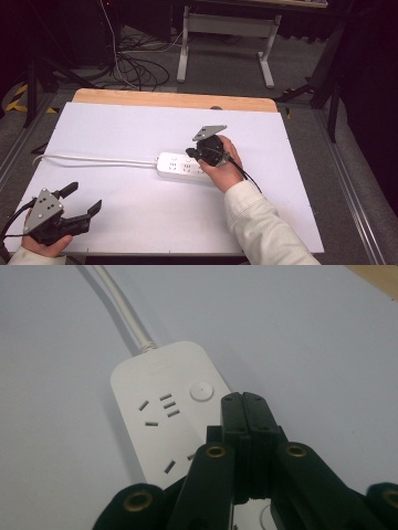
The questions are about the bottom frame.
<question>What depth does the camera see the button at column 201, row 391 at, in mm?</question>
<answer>~154 millimetres.</answer>
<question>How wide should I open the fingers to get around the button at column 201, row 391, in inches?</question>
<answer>~0.6 inches.</answer>
